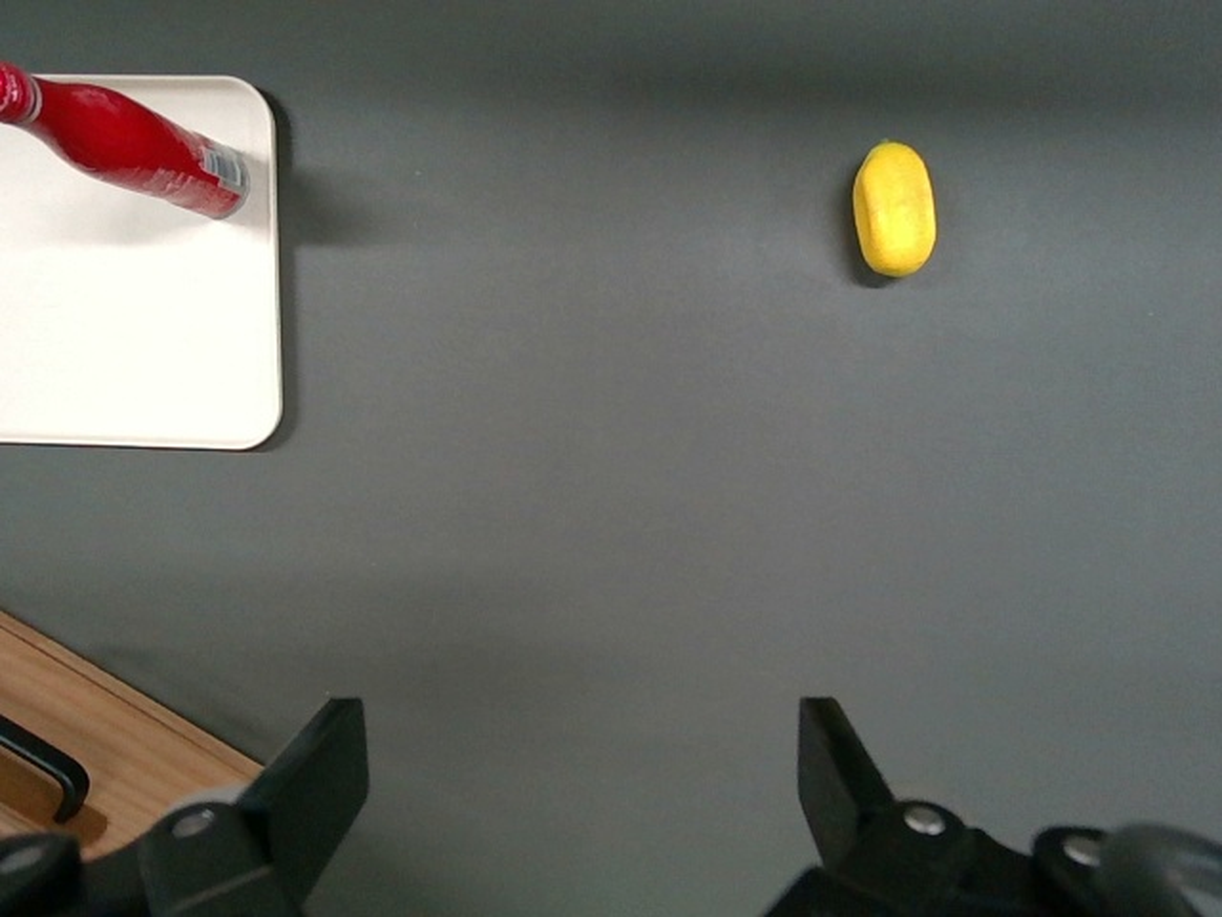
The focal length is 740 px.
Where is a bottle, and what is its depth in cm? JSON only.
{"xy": [130, 140], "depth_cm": 40.8}
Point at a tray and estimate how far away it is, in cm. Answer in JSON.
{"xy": [134, 323], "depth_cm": 53.3}
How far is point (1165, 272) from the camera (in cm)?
50.7
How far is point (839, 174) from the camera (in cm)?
50.6
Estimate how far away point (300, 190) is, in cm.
52.0
